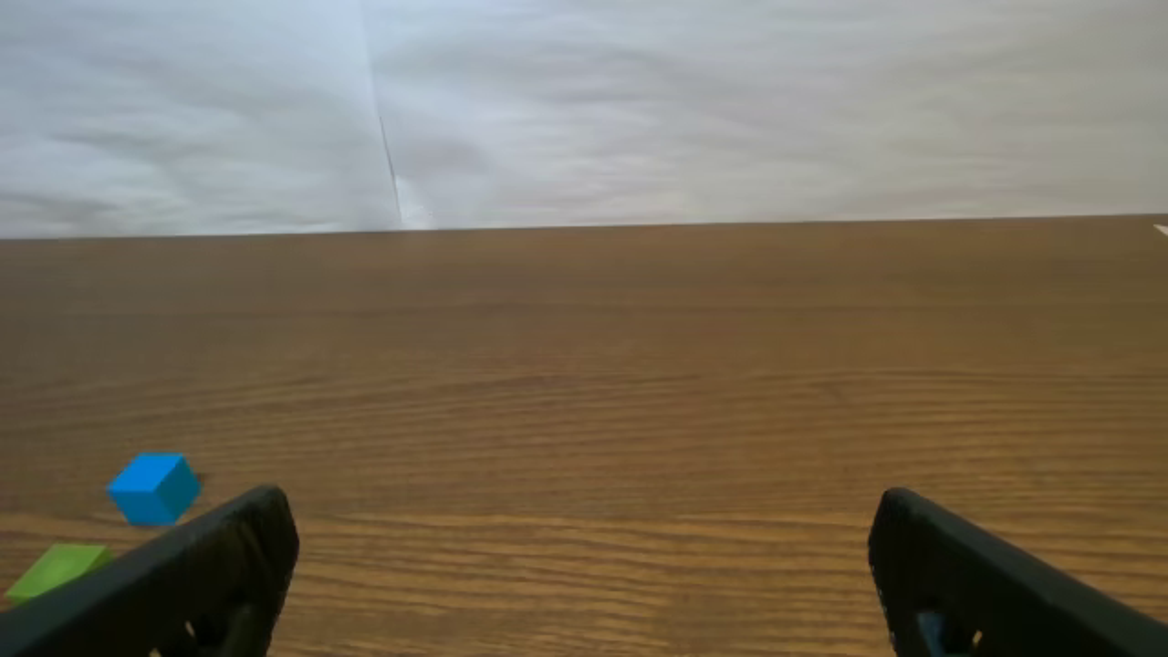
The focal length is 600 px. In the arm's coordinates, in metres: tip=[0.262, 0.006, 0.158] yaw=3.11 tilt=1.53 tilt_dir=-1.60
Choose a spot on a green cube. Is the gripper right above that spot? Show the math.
Green cube: at (66, 563)
Spot straight below the gripper: below the picture
Error right in the picture: about -0.237 m
Error up in the picture: about 0.101 m
Picture right, in the arm's axes = (cos(yaw), sin(yaw)) = (cos(3.11), sin(3.11)) = (-1.000, 0.032)
Picture up, in the arm's axes = (-sin(yaw), cos(yaw)) = (-0.032, -1.000)
Move = error right * picture right + error up * picture up = -0.237 * (-1.000, 0.032) + 0.101 * (-0.032, -1.000) = (0.234, -0.109) m
Target = tip + move = (0.262, 0.006) + (0.234, -0.109) = (0.496, -0.103) m
Length of the move = sqrt(0.234^2 + (-0.109)^2) = 0.258 m
Lined up (within 0.02 m)? 0.258 >= 0.02, so no
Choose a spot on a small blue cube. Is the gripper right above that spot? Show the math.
Small blue cube: at (152, 490)
Spot straight below the gripper: below the picture
Error right in the picture: about -0.232 m
Error up in the picture: about 0.149 m
Picture right, in the arm's axes = (cos(yaw), sin(yaw)) = (cos(3.11), sin(3.11)) = (-1.000, 0.032)
Picture up, in the arm's axes = (-sin(yaw), cos(yaw)) = (-0.032, -1.000)
Move = error right * picture right + error up * picture up = -0.232 * (-1.000, 0.032) + 0.149 * (-0.032, -1.000) = (0.227, -0.156) m
Target = tip + move = (0.262, 0.006) + (0.227, -0.156) = (0.489, -0.150) m
Length of the move = sqrt(0.227^2 + (-0.156)^2) = 0.275 m
Lined up (within 0.02 m)? 0.275 >= 0.02, so no
